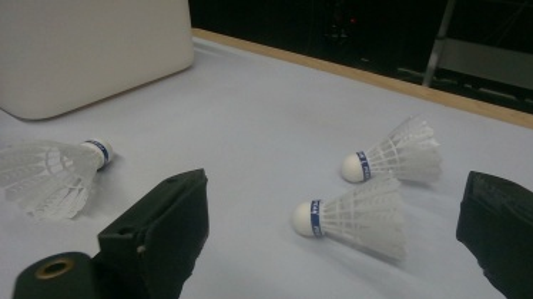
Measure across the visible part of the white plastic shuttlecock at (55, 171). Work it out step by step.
True span ≈ 5.8 cm
Opposite edges: (55, 142), (57, 217)
Span in pixels = sqrt((57 - 55)^2 + (217 - 142)^2) = 75 px
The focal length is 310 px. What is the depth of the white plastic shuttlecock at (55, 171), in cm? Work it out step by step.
Distance = focal length * true span / span in pixels = 310 * 5.8 / 75 = 24.0 cm
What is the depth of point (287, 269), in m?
0.213
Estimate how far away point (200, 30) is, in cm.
71.0
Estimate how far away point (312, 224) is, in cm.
21.9
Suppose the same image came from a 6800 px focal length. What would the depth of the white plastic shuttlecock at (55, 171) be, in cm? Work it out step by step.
Distance = focal length * true span / span in pixels = 6800 * 5.8 / 75 = 525.9 cm
